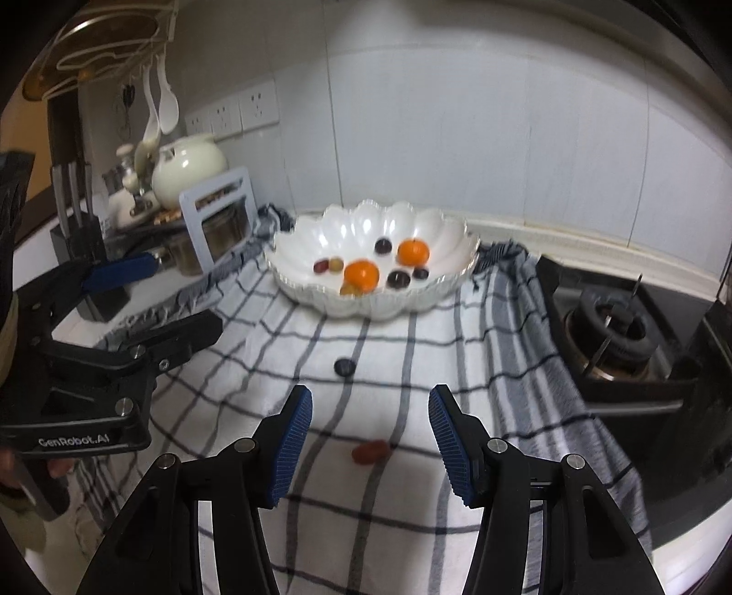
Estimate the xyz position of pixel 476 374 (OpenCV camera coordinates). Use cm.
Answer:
(10.2, 5.7, 25.2)

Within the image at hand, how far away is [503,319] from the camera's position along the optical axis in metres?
0.299

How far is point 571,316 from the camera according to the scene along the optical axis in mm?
289

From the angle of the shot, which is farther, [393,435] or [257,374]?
[257,374]

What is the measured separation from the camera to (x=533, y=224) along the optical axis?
43.3cm

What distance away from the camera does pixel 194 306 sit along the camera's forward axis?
0.379 m

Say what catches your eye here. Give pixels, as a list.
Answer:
- bowl (373,256)

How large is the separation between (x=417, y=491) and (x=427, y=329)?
0.588ft

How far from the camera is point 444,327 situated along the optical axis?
310 mm

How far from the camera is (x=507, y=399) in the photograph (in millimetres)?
214

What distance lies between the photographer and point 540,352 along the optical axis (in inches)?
8.89

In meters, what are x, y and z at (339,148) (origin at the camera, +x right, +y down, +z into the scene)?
(-0.055, -0.296, 0.437)

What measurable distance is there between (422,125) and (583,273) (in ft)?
1.092

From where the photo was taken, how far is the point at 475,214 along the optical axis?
45.5 cm

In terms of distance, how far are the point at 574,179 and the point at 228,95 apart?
674 millimetres

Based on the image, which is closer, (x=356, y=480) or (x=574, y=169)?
(x=356, y=480)

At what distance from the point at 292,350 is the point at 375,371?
9.6 cm

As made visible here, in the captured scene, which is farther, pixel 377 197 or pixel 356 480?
pixel 377 197
